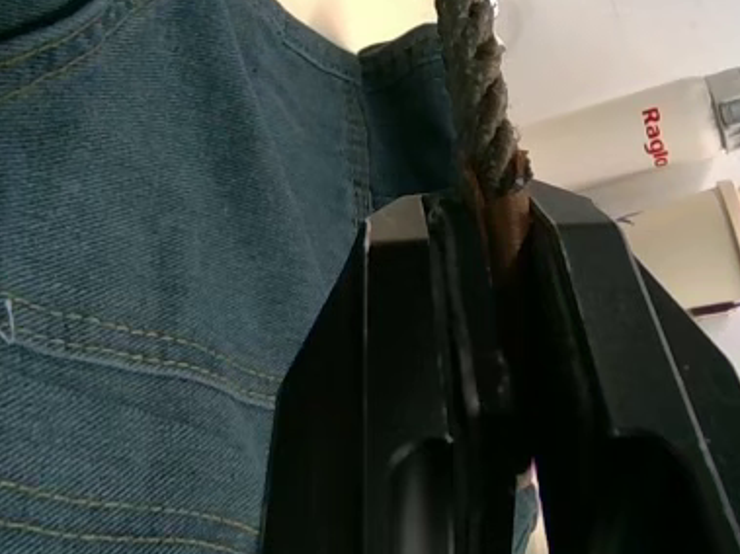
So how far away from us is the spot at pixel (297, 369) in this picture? ~0.068 m
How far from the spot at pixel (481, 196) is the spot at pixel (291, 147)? ~0.215 m
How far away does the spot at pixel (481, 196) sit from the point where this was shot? ~0.077 m
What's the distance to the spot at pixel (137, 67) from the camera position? ~0.210 m
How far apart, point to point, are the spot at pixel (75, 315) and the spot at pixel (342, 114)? ~0.186 m
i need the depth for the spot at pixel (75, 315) ~0.170 m
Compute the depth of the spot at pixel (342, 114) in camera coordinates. ~0.330 m
